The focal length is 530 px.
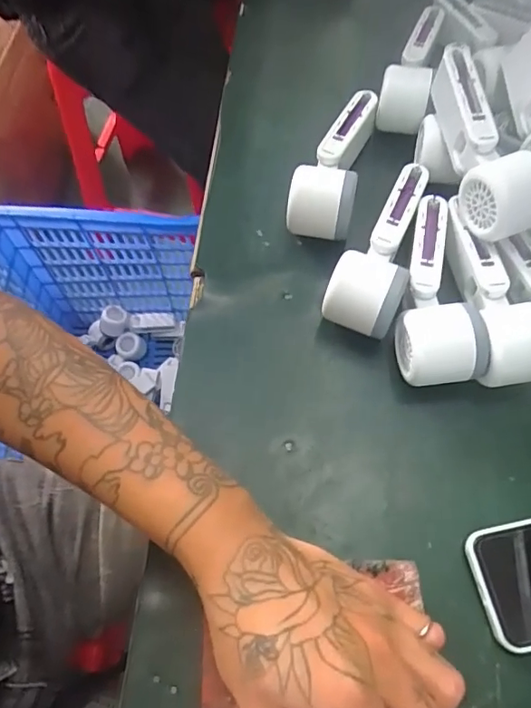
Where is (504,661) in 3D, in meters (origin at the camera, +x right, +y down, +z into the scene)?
(0.150, 0.193, 0.330)

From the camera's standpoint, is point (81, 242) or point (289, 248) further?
point (81, 242)

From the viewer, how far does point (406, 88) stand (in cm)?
49.8

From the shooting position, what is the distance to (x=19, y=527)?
0.507 meters

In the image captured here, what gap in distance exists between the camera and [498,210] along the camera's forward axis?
390 mm

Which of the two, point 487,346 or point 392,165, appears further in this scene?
point 392,165

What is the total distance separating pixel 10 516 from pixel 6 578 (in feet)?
0.190

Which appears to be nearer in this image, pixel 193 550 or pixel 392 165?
pixel 193 550

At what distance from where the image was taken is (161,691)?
0.328m

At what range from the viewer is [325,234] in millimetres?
459

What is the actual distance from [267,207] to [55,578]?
40.7 centimetres

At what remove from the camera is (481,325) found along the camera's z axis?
378mm

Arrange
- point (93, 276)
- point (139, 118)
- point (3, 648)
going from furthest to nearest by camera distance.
point (93, 276)
point (139, 118)
point (3, 648)

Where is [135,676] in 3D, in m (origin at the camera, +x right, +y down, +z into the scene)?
(-0.083, 0.205, 0.334)

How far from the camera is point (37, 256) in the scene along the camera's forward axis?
1.021m

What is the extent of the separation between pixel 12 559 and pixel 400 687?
1.251ft

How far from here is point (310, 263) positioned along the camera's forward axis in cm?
46.2

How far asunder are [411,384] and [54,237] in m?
0.793

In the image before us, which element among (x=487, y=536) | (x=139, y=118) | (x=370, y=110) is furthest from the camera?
(x=139, y=118)

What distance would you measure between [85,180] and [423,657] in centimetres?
117.5

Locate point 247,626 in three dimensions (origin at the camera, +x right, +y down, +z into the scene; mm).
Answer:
(-9, 133, 256)

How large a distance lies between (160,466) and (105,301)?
3.080ft

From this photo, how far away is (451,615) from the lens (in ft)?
1.128
